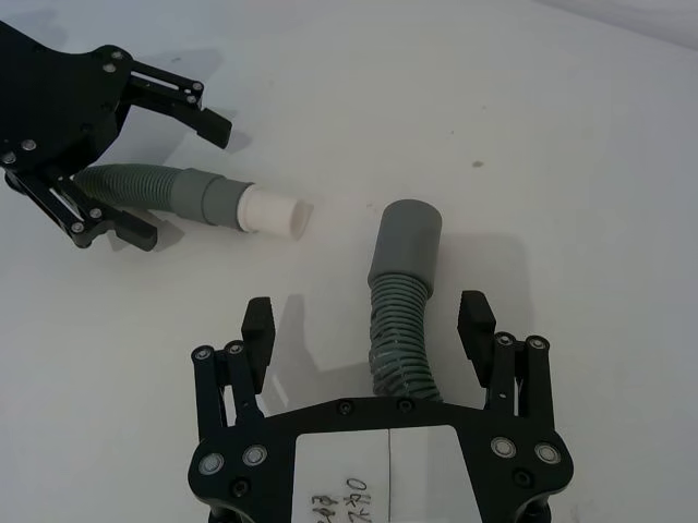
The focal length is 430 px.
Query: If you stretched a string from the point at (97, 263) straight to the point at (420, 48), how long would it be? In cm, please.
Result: 25.4 centimetres
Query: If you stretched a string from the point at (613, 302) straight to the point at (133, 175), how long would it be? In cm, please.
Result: 24.6 centimetres
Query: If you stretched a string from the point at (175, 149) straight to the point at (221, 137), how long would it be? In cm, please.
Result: 5.9 centimetres
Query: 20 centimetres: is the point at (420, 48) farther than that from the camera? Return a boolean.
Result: True
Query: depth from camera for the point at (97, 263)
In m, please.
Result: 0.260 metres
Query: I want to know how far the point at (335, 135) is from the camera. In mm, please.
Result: 272 millimetres
